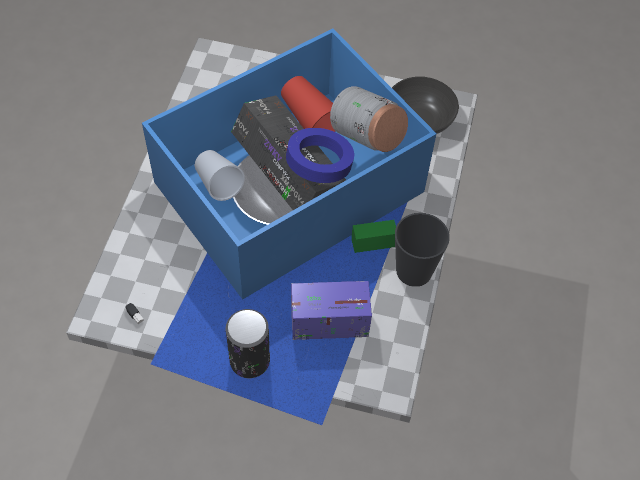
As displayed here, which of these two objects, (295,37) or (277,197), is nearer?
(277,197)

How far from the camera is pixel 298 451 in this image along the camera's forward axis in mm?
2259

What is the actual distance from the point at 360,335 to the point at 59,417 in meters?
1.07

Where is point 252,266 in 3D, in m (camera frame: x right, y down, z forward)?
(-0.111, 0.043, 1.509)

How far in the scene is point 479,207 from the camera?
2.67 metres

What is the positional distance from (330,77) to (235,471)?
1005 millimetres

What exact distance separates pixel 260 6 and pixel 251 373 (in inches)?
74.55

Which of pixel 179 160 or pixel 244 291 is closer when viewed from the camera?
pixel 244 291

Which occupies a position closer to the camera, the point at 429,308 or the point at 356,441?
the point at 429,308

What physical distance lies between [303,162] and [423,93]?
397 millimetres

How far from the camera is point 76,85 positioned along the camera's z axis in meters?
2.88

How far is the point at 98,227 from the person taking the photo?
2594 mm

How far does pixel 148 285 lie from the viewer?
1586mm

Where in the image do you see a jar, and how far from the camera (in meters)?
(369, 119), 1.540 meters

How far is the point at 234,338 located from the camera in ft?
4.59

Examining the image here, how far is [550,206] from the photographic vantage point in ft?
8.78

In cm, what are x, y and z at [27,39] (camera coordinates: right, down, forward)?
(-94.4, -64.7, 297.5)

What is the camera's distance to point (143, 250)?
1.62 metres

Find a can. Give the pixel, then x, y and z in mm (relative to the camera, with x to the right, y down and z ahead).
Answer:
(248, 343), at (-108, 157, 1396)
